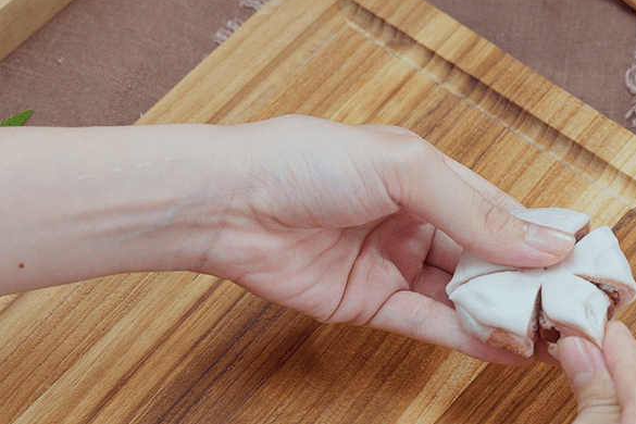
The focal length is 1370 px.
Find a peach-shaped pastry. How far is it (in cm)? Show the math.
Location: (545, 290)
Edge pixels: (458, 314), (627, 264)
Size in pixels = sqrt((627 - 458)^2 + (314 - 264)^2) = 176 px
True size: about 6.3 cm
Depth = focal length * true size / size in pixels = 1370 * 6.3 / 176 = 49.0 cm
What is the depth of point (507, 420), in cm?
51.7
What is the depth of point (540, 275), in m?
0.491
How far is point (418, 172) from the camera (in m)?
0.487
